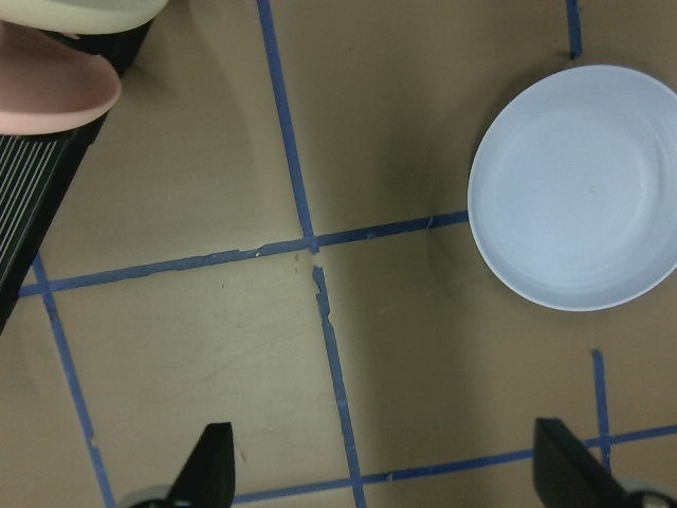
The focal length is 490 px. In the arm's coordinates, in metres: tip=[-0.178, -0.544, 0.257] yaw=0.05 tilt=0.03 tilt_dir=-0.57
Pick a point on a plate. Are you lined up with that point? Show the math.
Plate: at (572, 191)
Spot straight below the gripper: (349, 280)
Error right in the image: about 0.193 m
Error up in the image: about 0.073 m
Image right, in the arm's axes = (cos(yaw), sin(yaw)) = (cos(0.05), sin(0.05)) = (0.999, 0.050)
Image up, in the arm's axes = (-sin(yaw), cos(yaw)) = (-0.050, 0.999)
Move = error right * image right + error up * image up = 0.193 * (0.999, 0.050) + 0.073 * (-0.050, 0.999) = (0.189, 0.083) m
Goal = tip + move = (-0.178, -0.544) + (0.189, 0.083) = (0.011, -0.461) m
Distance to move = sqrt(0.189^2 + 0.083^2) = 0.206 m
Lined up (within 0.02 m)? 0.206 >= 0.02, so no
